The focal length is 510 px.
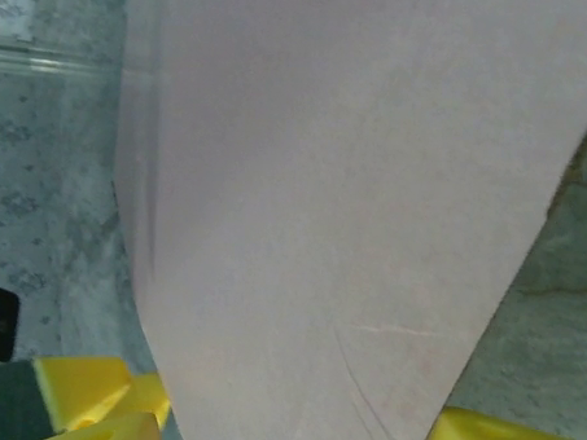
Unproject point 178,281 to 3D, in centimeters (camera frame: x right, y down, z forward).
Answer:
(-6.7, 3.6, 29.0)

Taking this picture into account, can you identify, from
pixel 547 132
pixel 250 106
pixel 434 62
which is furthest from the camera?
pixel 250 106

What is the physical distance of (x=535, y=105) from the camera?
0.113 metres

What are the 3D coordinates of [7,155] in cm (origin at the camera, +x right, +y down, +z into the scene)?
(-42.4, -9.5, 74.4)

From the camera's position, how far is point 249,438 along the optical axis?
0.706ft

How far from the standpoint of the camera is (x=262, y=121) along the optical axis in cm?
21.4

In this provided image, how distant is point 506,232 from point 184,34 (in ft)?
0.732

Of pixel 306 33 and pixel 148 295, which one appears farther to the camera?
pixel 148 295

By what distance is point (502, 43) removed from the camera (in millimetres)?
119

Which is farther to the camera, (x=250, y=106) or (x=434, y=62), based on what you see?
(x=250, y=106)

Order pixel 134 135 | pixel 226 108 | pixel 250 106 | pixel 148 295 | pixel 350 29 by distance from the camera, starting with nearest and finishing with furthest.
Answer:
pixel 350 29, pixel 250 106, pixel 226 108, pixel 148 295, pixel 134 135

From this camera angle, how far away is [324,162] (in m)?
0.177

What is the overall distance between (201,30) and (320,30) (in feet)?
0.346

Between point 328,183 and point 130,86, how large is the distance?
0.242 m

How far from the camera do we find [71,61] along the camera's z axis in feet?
1.732

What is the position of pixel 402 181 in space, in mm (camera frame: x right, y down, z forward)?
(31, -11, 146)

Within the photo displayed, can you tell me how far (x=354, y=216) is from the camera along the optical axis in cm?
16.3

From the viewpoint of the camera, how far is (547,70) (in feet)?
0.363

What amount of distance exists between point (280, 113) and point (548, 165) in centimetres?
11.4

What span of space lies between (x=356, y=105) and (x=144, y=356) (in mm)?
281

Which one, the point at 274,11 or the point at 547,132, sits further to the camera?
the point at 274,11

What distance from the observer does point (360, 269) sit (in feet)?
0.525

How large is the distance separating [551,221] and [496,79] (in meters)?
0.036
